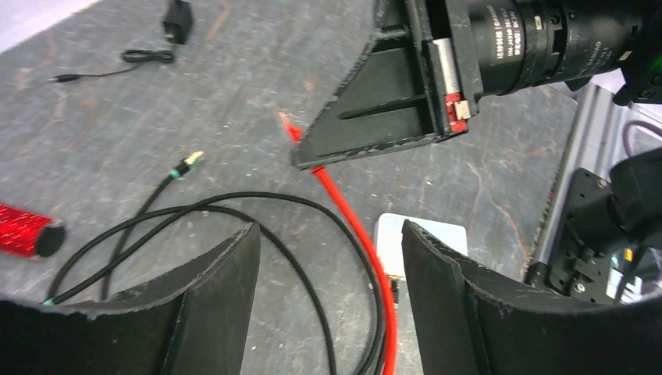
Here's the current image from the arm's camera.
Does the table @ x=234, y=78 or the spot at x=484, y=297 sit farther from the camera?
The table @ x=234, y=78
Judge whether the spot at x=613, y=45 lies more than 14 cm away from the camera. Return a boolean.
True
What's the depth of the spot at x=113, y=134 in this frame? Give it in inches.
Approx. 15.9 in
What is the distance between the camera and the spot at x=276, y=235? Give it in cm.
Approx. 38.0 cm
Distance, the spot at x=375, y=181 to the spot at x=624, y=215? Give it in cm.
Approx. 26.5 cm
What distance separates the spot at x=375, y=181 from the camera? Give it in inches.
Approx. 17.0 in
